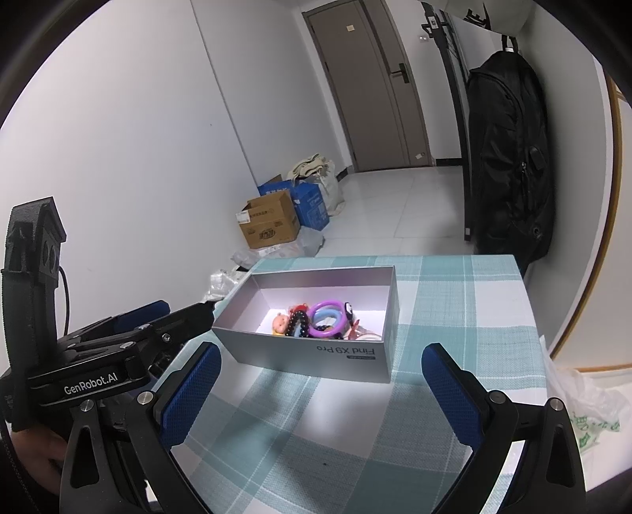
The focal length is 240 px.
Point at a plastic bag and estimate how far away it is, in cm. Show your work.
Pixel: (308, 243)
Edges: (232, 256), (323, 238)
Size in the image = √((323 − 232)² + (256 − 238)²) = 93 px
Physical size ≈ 50.0 cm
Distance = focal length × physical size / size in the image = 240 × 50.0 / 93 = 129.0 cm
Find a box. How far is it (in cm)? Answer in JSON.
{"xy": [334, 363], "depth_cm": 20.1}
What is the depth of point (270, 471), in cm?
15.3
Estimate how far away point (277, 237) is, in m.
1.204
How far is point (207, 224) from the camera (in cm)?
109.3
